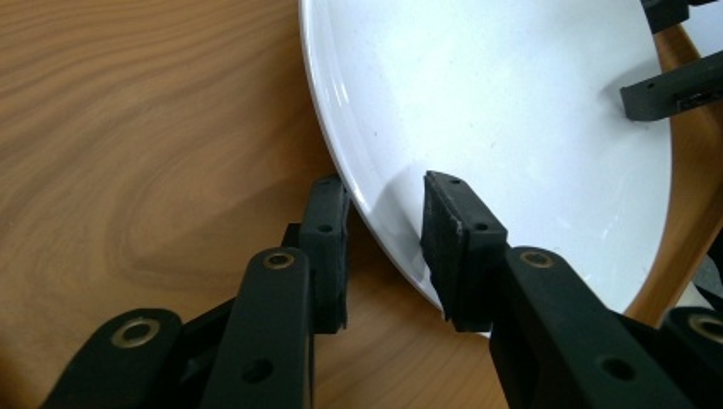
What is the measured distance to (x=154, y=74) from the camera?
11.4 centimetres

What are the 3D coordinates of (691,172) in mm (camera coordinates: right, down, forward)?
(205, -20, 228)

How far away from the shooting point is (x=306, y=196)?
4.89 inches

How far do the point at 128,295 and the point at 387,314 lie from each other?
7.7 centimetres

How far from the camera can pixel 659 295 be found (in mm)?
179

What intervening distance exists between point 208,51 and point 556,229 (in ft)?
0.508

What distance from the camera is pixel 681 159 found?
227mm

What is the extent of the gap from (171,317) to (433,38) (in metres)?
0.124

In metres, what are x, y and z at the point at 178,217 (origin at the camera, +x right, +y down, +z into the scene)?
(-0.053, 0.004, 0.107)

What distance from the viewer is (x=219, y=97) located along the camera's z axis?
120mm

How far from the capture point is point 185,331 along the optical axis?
63 mm

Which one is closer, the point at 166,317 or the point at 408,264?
the point at 166,317

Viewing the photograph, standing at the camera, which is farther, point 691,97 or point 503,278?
point 691,97

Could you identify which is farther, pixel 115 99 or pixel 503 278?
pixel 115 99

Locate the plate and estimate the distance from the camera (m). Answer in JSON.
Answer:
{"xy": [512, 111], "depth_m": 0.161}

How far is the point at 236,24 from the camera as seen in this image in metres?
0.129

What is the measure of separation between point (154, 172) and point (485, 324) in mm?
99

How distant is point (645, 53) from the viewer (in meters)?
0.191
